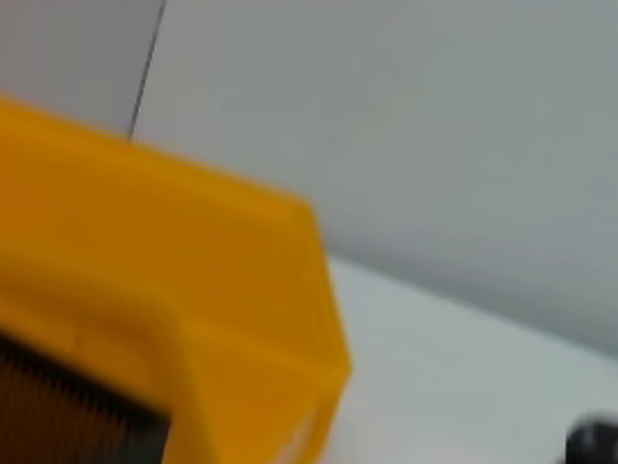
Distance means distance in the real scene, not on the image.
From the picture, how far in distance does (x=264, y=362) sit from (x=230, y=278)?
0.03 m

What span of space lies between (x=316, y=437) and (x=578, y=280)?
1.198ft

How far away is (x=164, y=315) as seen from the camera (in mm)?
398

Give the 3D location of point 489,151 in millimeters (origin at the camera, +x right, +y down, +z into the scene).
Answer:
(111, -49, 843)

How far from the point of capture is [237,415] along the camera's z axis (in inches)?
21.10

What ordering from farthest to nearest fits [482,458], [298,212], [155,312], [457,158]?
[457,158], [482,458], [298,212], [155,312]

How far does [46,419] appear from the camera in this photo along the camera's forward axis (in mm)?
378

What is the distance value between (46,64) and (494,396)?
0.969 ft

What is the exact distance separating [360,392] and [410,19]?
26.1 cm

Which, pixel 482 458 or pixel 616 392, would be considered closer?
pixel 482 458

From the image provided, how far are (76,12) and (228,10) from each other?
124 mm

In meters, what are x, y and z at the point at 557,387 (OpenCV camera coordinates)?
(0.135, 0.084, 0.750)

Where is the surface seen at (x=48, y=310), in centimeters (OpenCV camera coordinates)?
(-7.6, 2.2, 41.7)

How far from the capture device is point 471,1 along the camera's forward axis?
0.82m

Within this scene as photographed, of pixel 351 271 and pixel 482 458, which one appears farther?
pixel 351 271

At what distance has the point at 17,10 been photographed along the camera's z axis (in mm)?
700

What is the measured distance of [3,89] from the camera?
0.72 metres

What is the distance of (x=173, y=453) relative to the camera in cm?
41.8

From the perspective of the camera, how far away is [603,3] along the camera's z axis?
2.643 ft

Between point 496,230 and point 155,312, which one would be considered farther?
point 496,230

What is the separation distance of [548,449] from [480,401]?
1.90 inches

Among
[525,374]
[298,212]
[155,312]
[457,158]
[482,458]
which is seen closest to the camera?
[155,312]

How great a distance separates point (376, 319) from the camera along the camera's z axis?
2.551ft
